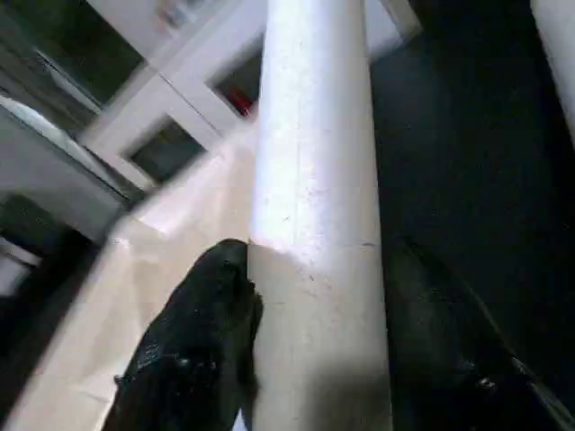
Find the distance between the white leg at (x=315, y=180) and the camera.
90 millimeters
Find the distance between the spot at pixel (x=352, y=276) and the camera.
84 millimeters
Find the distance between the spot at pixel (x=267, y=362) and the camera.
80 millimeters
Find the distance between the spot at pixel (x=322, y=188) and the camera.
89 millimeters
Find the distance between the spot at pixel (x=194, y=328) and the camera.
65 millimeters
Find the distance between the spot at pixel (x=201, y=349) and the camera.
62 millimeters
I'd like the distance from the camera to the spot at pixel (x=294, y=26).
113 millimeters
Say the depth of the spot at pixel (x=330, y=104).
98 millimeters
